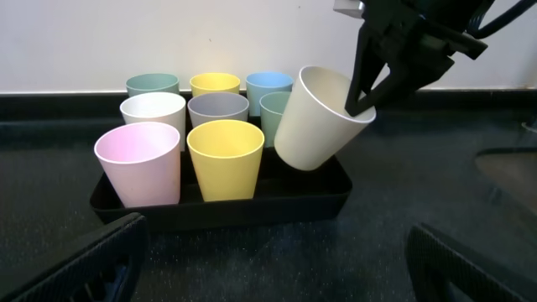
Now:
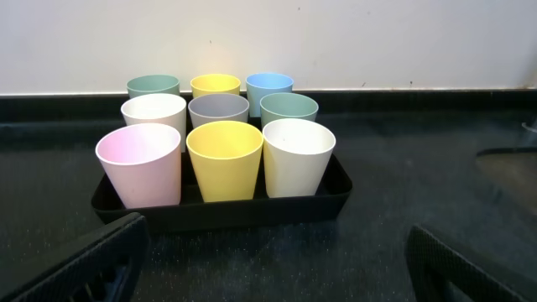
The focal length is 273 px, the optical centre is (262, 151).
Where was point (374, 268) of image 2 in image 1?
[374, 267]
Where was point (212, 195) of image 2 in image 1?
[212, 194]
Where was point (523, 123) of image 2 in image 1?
[523, 123]
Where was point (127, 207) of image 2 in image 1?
[126, 206]
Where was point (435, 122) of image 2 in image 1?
[435, 122]
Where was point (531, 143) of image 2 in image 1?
[531, 143]
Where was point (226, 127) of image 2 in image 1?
[227, 126]
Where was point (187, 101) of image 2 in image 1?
[186, 100]
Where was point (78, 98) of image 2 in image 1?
[77, 96]
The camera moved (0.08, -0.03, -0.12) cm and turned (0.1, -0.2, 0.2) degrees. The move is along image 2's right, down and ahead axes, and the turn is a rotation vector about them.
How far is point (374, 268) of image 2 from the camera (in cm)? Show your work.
In image 1: (374, 267)
Lens distortion: small
Corrected for the turn = (374, 267) rotated by (-0.1, 0.2, -0.2) degrees = (376, 267)
Shift in x = 376 - 374 = 2 px, too small to triangulate
Depth ≈ 25.2 cm
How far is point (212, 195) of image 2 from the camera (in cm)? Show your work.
In image 1: (212, 194)
Lens distortion: small
Corrected for the turn = (212, 194) rotated by (-0.1, 0.2, -0.2) degrees = (213, 195)
Shift in x = 213 - 212 = 1 px, too small to triangulate
Depth ≈ 26.9 cm
